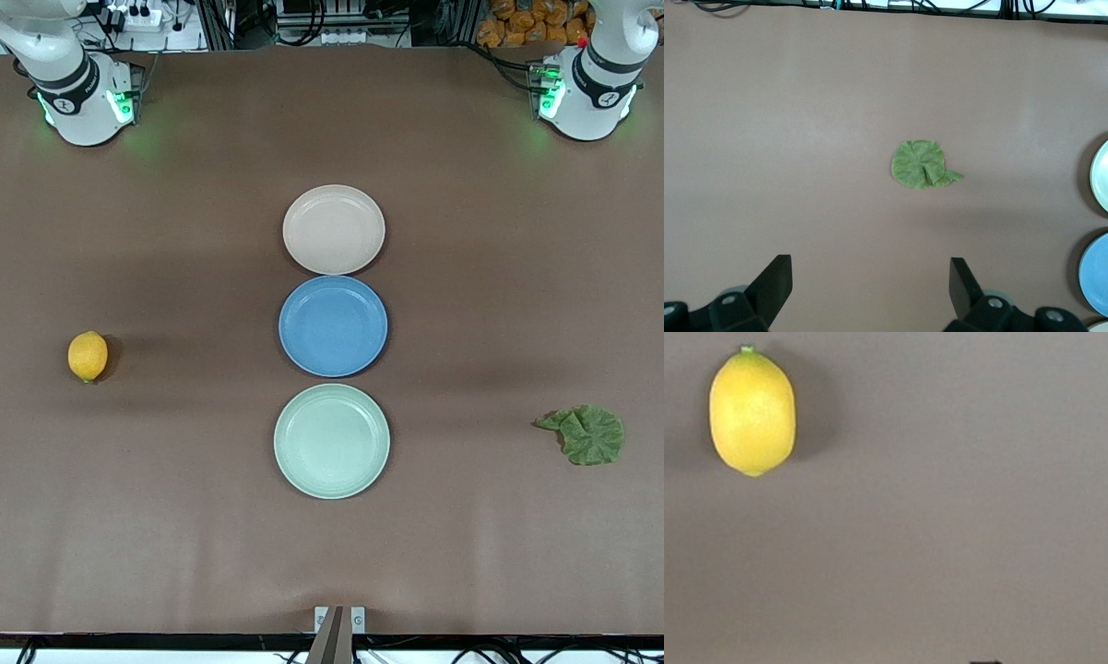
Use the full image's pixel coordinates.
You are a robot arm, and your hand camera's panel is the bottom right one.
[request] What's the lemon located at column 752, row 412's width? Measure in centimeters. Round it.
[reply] About 6 centimeters across.
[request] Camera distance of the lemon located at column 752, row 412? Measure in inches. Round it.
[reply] Somewhere near 18 inches.
